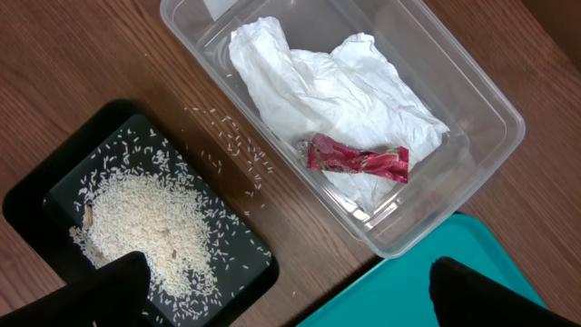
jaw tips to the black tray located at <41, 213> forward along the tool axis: 21.8 centimetres.
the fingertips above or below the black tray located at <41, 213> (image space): Below.
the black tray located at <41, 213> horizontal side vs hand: Left.
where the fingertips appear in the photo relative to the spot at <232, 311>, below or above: Above.
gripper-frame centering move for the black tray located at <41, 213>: 30.1 centimetres left / 13.6 centimetres down.
